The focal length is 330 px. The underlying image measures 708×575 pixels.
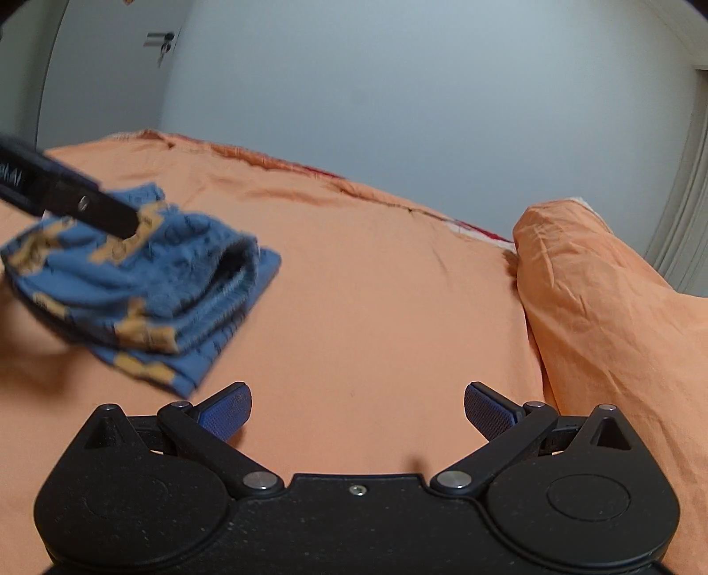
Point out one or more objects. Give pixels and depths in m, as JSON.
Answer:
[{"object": "orange pillow", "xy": [620, 319], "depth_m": 0.232}, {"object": "pants", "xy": [146, 288], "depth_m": 0.183}]

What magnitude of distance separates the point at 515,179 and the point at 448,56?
2.426 feet

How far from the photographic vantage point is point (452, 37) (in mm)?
1191

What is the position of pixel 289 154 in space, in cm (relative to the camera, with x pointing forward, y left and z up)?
(152.2, 35.6, 76.1)

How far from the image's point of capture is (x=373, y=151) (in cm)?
150.8

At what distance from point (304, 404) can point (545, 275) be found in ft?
1.103

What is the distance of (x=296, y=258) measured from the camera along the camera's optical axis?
34.4 centimetres

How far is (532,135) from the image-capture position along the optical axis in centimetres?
140.4

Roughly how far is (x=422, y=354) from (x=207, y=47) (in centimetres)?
191.5

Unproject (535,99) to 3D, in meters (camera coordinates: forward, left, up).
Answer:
(1.307, -0.924, 1.081)

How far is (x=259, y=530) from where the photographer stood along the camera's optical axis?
4.1 centimetres

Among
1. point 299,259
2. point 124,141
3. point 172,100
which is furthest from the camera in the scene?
point 172,100

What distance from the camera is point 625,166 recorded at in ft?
4.606

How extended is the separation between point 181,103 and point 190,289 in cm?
183.1

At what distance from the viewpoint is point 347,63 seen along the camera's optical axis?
4.239ft

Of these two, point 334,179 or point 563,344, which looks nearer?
point 563,344

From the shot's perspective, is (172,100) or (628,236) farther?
(628,236)

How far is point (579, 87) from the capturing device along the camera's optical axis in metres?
1.224
